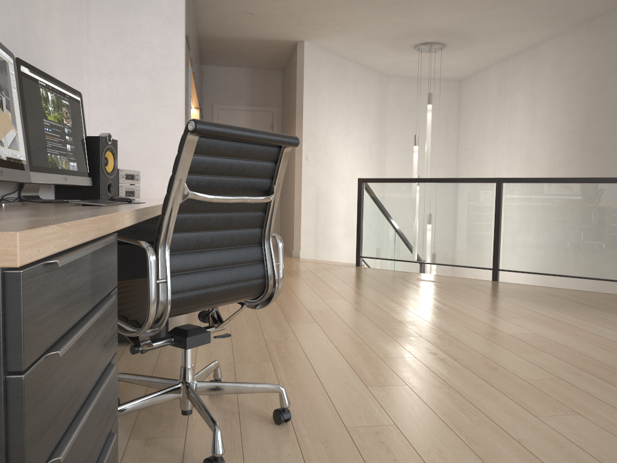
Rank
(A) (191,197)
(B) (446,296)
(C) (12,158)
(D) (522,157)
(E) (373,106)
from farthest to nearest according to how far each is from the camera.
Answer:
(E) (373,106)
(D) (522,157)
(B) (446,296)
(C) (12,158)
(A) (191,197)

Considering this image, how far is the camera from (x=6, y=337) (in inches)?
25.0

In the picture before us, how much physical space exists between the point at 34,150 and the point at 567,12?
17.6 feet

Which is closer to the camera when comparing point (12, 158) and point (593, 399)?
point (12, 158)

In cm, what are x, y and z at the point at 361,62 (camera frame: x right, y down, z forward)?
(75, -241, 761)

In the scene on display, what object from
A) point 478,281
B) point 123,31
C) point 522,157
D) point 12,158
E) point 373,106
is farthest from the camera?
point 373,106

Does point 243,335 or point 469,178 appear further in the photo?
point 469,178

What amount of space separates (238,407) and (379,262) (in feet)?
15.2

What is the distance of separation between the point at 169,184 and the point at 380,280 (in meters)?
3.85

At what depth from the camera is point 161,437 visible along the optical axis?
1744 mm

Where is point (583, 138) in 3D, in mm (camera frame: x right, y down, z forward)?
(2952, -999, 5735)

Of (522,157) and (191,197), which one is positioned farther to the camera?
(522,157)

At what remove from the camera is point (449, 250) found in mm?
5469

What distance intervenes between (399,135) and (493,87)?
159 centimetres

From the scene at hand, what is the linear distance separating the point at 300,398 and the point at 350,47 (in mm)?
5677

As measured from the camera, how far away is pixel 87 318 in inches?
36.8

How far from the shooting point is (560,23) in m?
5.76

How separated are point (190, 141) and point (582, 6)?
17.2 feet

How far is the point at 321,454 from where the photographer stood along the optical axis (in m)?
1.65

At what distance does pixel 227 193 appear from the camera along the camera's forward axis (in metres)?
1.64

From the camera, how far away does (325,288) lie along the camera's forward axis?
4.60 meters

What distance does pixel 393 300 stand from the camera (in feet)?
13.5

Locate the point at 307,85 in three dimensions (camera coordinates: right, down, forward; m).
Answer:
(-0.01, -1.83, 6.71)
